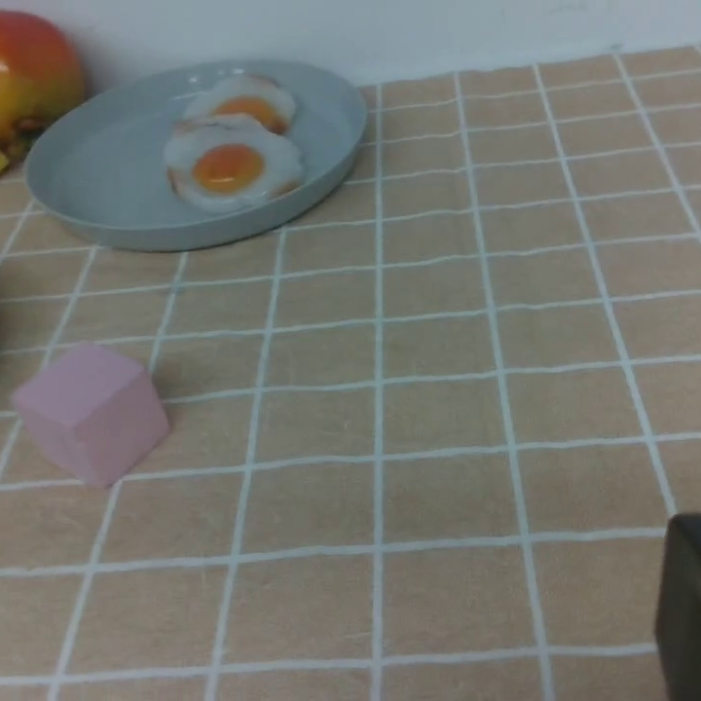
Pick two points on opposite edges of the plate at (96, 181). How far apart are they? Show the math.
Physical size ≈ 18.2 cm
Edge pixels: (30, 190), (367, 123)
Apparent size = √((367 − 30)² + (190 − 123)²) = 344 px
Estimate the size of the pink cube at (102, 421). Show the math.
Physical size ≈ 4.8 cm
Edge pixels: (55, 361), (136, 464)
Apparent size = √((136 − 55)² + (464 − 361)²) = 131 px
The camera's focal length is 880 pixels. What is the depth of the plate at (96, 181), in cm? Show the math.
Distance = focal length × physical size / apparent size = 880 × 18.2 / 344 = 46.6 cm
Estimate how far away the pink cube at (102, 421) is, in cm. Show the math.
Distance = focal length × physical size / apparent size = 880 × 4.8 / 131 = 32.2 cm
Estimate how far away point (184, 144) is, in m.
0.49
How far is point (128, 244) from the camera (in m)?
0.43
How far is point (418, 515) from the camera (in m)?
0.30
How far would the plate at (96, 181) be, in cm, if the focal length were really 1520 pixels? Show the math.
Distance = focal length × physical size / apparent size = 1520 × 18.2 / 344 = 80.4 cm
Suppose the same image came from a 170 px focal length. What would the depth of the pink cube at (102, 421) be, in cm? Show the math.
Distance = focal length × physical size / apparent size = 170 × 4.8 / 131 = 6.2 cm
